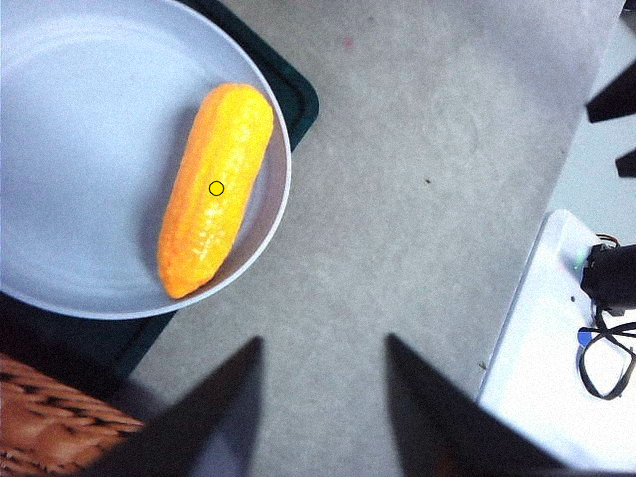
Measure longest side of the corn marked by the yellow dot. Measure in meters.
0.135 metres
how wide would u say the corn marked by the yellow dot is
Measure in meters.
0.043 metres
